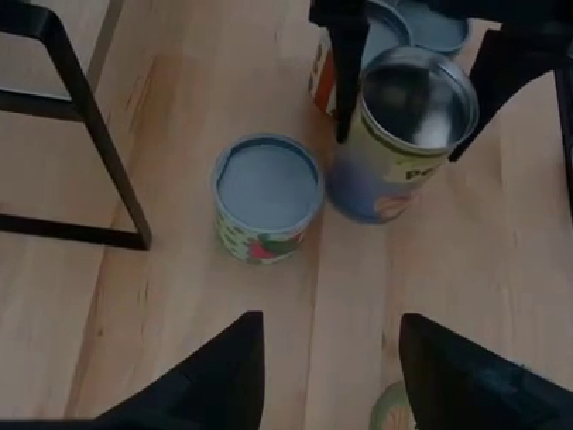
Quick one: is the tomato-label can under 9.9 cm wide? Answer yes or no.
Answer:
Yes
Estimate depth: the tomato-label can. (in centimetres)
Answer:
26.5 cm
